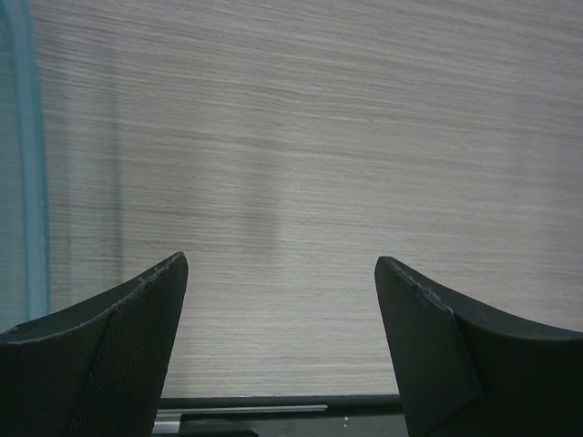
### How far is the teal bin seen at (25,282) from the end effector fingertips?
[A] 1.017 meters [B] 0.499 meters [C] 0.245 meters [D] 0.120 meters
[C] 0.245 meters

